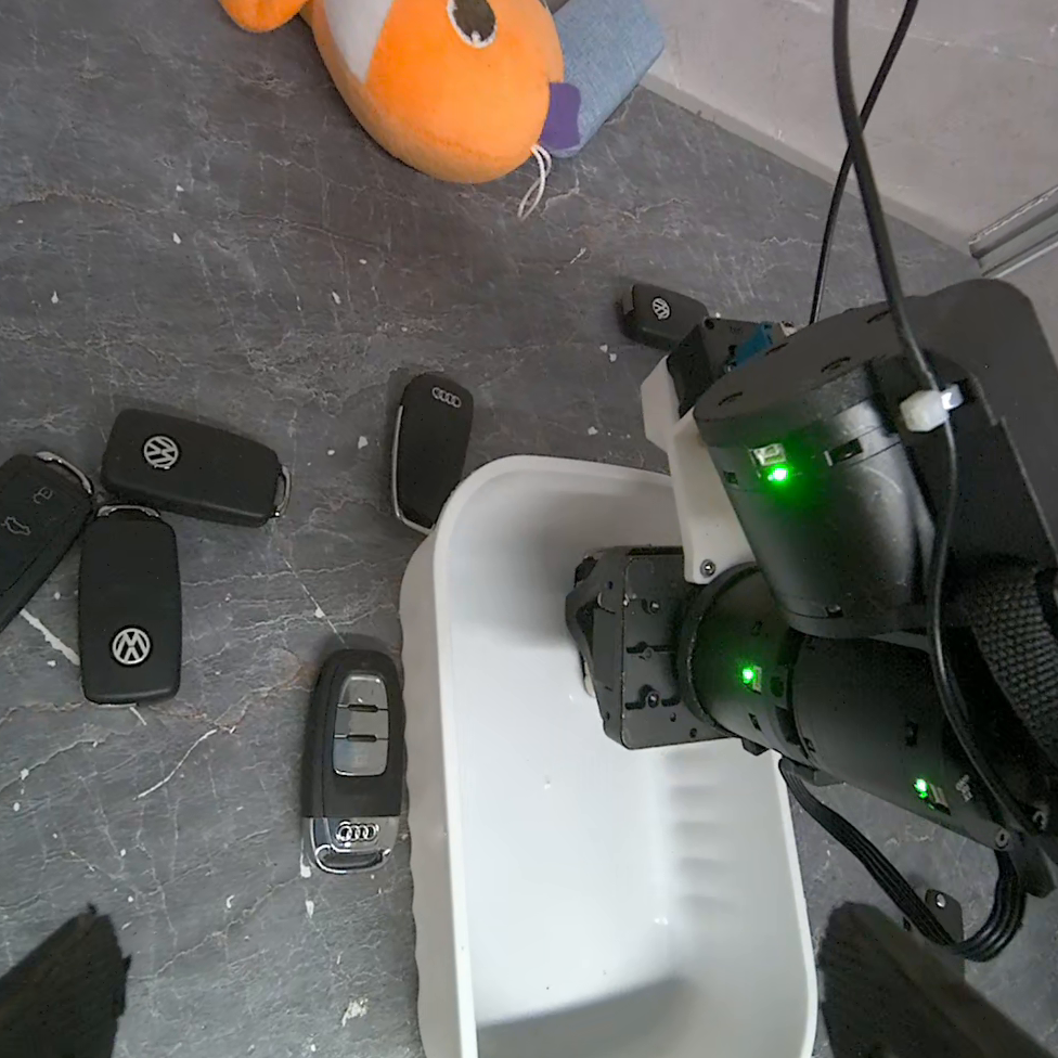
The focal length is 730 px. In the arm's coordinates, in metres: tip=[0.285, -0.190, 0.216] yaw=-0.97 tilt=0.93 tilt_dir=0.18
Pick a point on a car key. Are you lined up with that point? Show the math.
Car key: at (355, 756)
Where the gripper would land, going straight down: (205, 881)
Error right in the image ~ 0.048 m
Error up in the image ~ 0.042 m
Image right, in the arm's axes = (cos(yaw), sin(yaw)) = (cos(-0.97), sin(-0.97)) = (0.565, -0.825)
Image up, in the arm's axes = (-sin(yaw), cos(yaw)) = (0.825, 0.565)
Move = error right * image right + error up * image up = 0.048 * (0.565, -0.825) + 0.042 * (0.825, 0.565) = (0.062, -0.016) m
New position = tip + move = (0.285, -0.190) + (0.062, -0.016) = (0.347, -0.206) m
Distance to move = sqrt(0.062**2 + (-0.016)**2) = 0.064 m
Lined up (within 0.02 m)? 0.064 >= 0.02, so no
